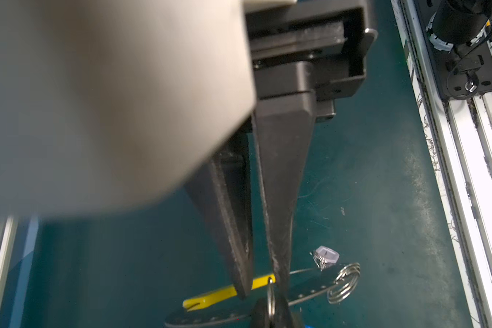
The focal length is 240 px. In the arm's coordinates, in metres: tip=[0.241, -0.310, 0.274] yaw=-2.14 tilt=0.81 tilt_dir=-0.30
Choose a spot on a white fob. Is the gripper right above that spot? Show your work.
White fob: pixel (327, 255)
Going straight down, the gripper lands at: (318, 258)
Error right in the image: about 0.013 m
Error up in the image: about 0.004 m
Image right, in the arm's axes = (cos(yaw), sin(yaw)) = (cos(-2.14), sin(-2.14)) = (-0.539, -0.842)
Image up, in the arm's axes = (-sin(yaw), cos(yaw)) = (0.842, -0.539)
Move = error right * image right + error up * image up = 0.013 * (-0.539, -0.842) + 0.004 * (0.842, -0.539) = (-0.004, -0.013) m
New position = tip + move = (0.241, -0.310) + (-0.004, -0.013) = (0.237, -0.323) m
Length of the move = sqrt((-0.004)^2 + (-0.013)^2) = 0.014 m
Lined up (within 0.02 m)? 0.014 < 0.02, so yes
